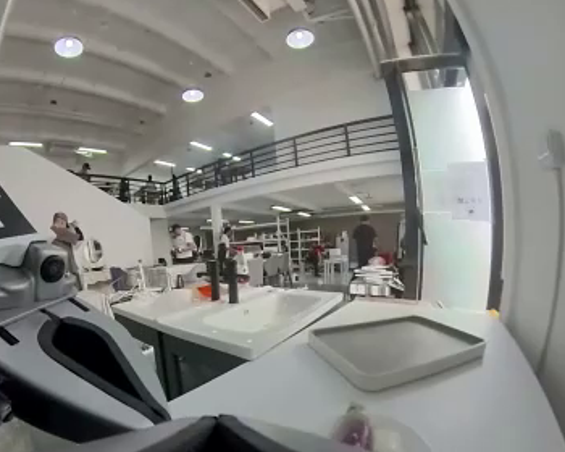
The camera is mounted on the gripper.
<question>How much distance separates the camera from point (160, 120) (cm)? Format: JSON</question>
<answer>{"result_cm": 604}</answer>
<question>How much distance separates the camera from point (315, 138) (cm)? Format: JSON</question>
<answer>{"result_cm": 546}</answer>
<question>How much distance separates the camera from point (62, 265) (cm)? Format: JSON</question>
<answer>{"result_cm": 11}</answer>
